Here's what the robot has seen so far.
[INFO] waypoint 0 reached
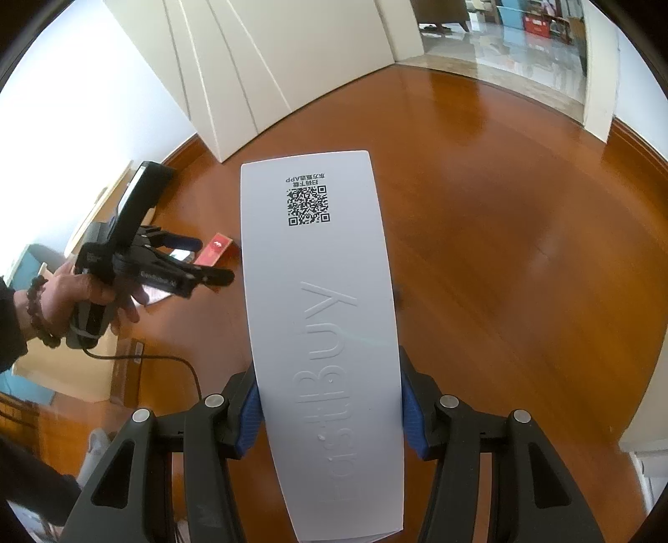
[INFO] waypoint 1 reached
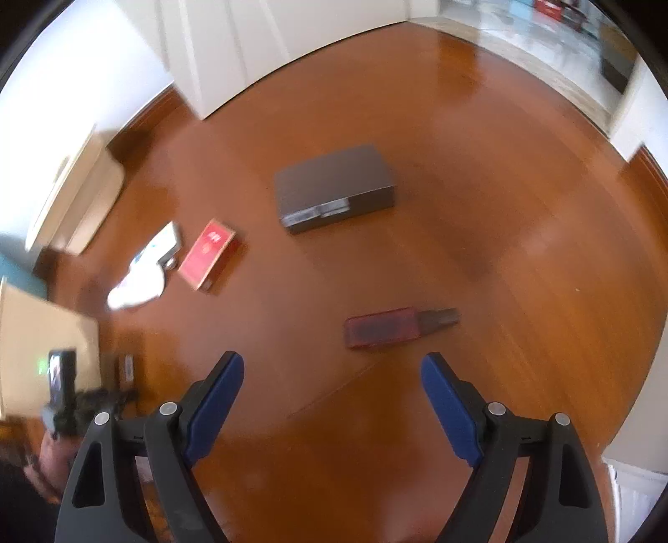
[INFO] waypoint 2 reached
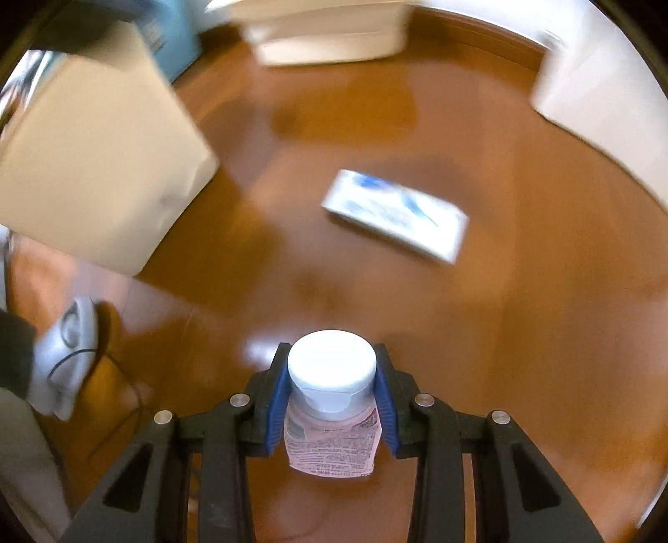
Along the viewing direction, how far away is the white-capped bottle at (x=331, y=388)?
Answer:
Around 0.097 m
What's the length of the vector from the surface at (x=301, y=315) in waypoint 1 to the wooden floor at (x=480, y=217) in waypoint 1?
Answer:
Around 0.244 m
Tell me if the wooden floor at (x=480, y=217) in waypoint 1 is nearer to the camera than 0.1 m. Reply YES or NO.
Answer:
NO
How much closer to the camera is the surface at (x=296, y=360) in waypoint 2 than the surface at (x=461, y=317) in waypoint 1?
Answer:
0.141 m
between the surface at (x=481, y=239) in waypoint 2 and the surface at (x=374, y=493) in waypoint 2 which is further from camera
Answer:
The surface at (x=481, y=239) in waypoint 2
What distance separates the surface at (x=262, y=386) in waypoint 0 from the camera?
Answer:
Around 0.091 m
